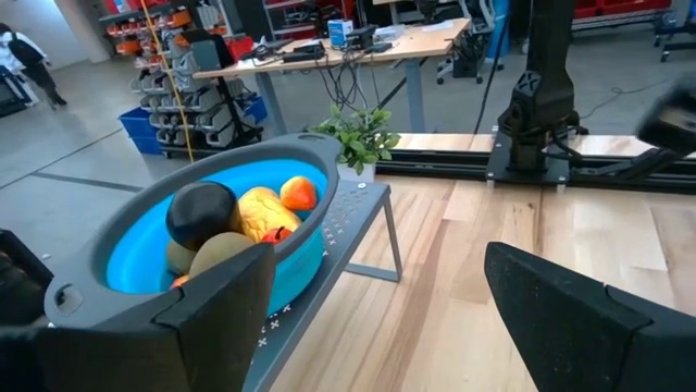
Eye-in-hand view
**Question:** Estimate the vertical offset, in the tool frame, from the end-effector axis to the blue collapsible bowl near (114, 277). Give it in centimeters. A rough figure will do. Leave out the unit. Count down as positive.
**Answer:** 9

**Question:** Left/right offset of the black round fruit near (203, 208) with respect to the end effector, in centimeters? A rough figure will do. Leave out the unit. Use signs: + is right.
**Answer:** -12

**Question:** Is the blue collapsible bowl near (114, 277) to your left, gripper-wise?
**Answer:** yes

**Question:** What forward distance along the tool axis separates the fingertips from the black round fruit near (203, 208), in centimeters? A rough figure will do. Leave out the unit.
**Answer:** 15

**Question:** How far in the gripper's pointing direction does the blue collapsible bowl near (114, 277) lie beyond the fingertips, in centimeters? A rough figure will do. Leave out the unit.
**Answer:** 12

